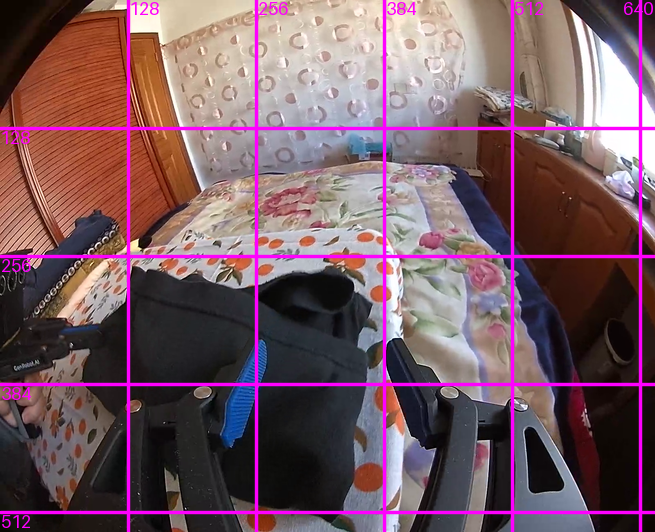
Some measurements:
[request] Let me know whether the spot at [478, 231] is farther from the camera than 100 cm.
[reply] No
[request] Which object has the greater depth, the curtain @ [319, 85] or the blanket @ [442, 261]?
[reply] curtain
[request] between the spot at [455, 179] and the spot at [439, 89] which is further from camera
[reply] spot at [439, 89]
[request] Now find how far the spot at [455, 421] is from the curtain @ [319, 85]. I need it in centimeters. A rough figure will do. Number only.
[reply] 206
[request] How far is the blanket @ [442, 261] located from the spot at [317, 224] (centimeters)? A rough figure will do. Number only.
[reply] 44
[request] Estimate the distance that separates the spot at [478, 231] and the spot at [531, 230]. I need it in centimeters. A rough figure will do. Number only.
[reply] 71
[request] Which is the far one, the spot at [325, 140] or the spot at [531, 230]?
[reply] spot at [325, 140]
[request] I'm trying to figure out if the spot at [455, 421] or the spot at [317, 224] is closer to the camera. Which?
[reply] spot at [455, 421]
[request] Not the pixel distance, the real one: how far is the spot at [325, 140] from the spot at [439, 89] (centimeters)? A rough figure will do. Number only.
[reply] 98
